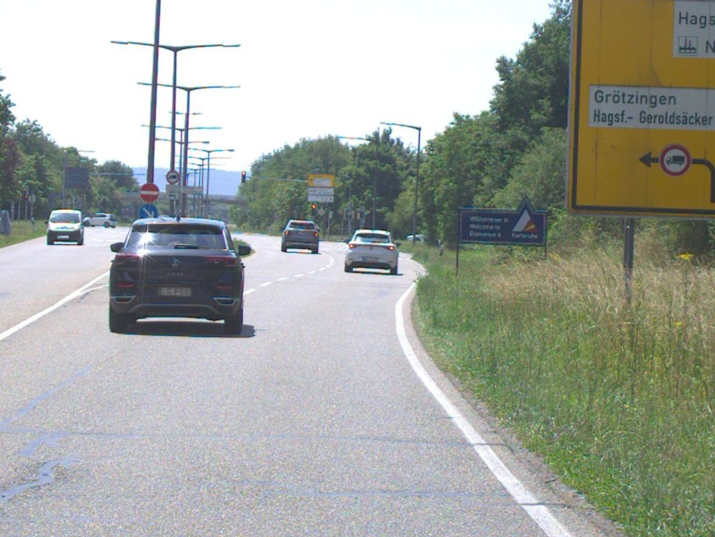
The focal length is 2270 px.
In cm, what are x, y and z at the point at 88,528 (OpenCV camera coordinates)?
(-132, 126, 1113)

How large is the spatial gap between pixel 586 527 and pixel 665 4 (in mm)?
15511

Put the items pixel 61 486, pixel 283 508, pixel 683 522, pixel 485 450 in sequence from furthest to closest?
pixel 485 450
pixel 61 486
pixel 283 508
pixel 683 522

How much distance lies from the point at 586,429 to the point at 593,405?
2.60m

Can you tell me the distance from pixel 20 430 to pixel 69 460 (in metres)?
1.93

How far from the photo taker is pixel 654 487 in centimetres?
1258

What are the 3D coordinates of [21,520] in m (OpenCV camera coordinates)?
(-1.70, 1.26, 11.46)

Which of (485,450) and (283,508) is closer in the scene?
(283,508)

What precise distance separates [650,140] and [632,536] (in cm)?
1532

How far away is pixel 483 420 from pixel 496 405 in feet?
5.16

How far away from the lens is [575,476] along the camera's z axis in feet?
46.2

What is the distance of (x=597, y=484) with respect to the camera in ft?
43.4

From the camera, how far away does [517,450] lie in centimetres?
1554

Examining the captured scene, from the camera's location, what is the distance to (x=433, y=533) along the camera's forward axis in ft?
36.8

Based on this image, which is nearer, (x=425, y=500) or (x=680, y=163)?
(x=425, y=500)

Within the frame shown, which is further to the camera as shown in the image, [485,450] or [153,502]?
[485,450]

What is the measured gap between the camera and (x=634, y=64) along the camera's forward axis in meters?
26.4

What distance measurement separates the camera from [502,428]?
1711 cm

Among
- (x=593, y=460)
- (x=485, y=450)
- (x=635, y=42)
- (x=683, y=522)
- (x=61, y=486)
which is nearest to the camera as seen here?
(x=683, y=522)

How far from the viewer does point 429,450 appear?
15346mm

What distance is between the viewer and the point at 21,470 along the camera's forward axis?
13604mm

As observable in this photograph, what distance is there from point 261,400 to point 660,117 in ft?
29.4

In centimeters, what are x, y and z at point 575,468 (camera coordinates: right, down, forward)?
(134, 122, 1411)
